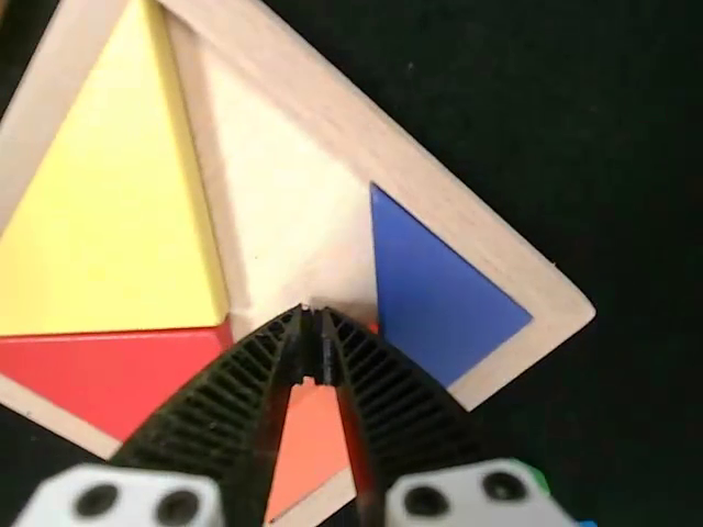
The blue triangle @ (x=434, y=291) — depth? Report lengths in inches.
4.9 in
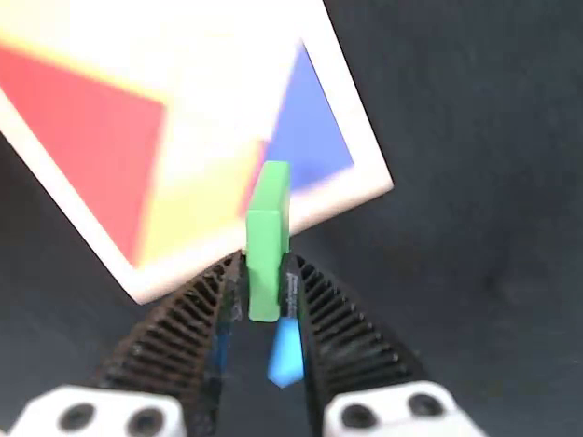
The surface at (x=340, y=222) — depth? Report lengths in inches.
7.4 in
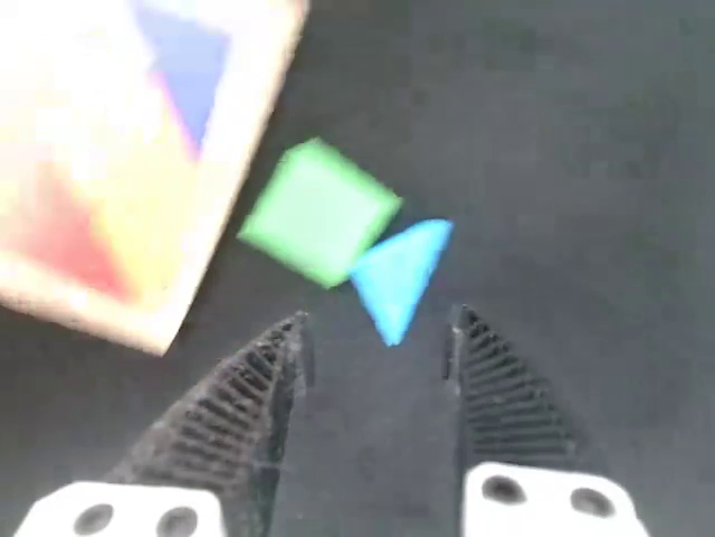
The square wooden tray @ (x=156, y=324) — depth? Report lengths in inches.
6.9 in
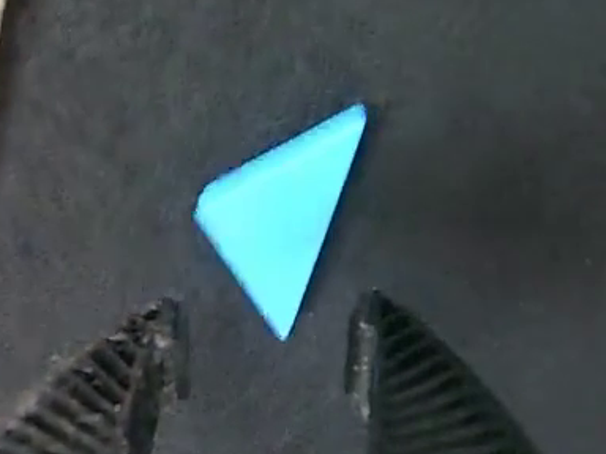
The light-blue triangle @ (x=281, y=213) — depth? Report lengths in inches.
5.4 in
